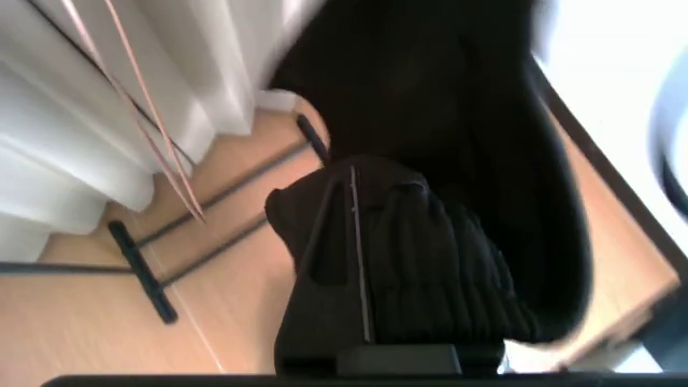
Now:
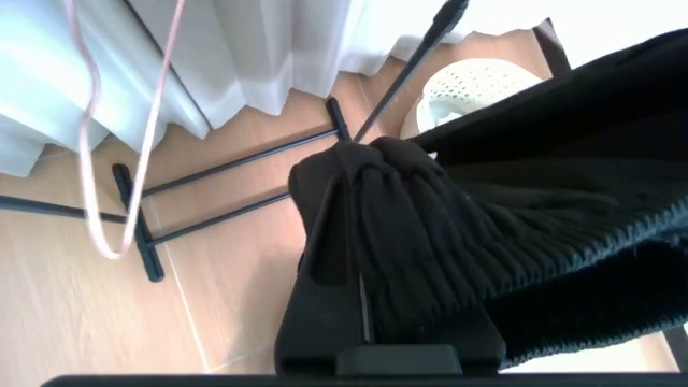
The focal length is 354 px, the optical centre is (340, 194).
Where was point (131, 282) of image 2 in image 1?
[146, 330]
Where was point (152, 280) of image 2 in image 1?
[166, 323]
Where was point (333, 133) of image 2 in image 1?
[309, 146]
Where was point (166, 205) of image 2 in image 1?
[165, 250]
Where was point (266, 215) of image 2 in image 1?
[262, 237]
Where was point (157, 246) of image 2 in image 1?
[165, 290]
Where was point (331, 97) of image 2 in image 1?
[298, 113]
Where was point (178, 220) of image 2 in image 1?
[181, 261]
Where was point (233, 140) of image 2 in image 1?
[217, 171]
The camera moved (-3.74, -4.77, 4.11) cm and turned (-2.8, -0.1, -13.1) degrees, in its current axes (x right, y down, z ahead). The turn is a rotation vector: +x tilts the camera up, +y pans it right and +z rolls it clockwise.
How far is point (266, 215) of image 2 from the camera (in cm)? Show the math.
Same point in image 1: (262, 237)
Lens distortion: small
With the camera's turn undone = (262, 237) rotated by (2.8, 0.1, 13.1) degrees = (257, 201)
Shift in y = 201 - 215 = -14 px
Pixels from centre = 201 - 194 = 7 px
Depth = (focal length * move down - pixels from centre * move ahead) / shift = (354 * (-4.77) - 7 * 4.11) / (-14) = (-1688.58 - 28.77) / (-14) = -1717.35 / (-14) = 122.7 cm
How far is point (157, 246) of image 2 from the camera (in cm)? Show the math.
Same point in image 1: (165, 290)
Lens distortion: small
With the camera's turn undone = (165, 290) rotated by (2.8, 0.1, 13.1) degrees = (152, 230)
Shift in y = 230 - 246 = -16 px
Pixels from centre = 230 - 194 = 36 px
Depth = (focal length * move down - pixels from centre * move ahead) / shift = (354 * (-4.77) - 36 * 4.11) / (-16) = (-1688.58 - 147.96) / (-16) = -1836.54 / (-16) = 114.8 cm
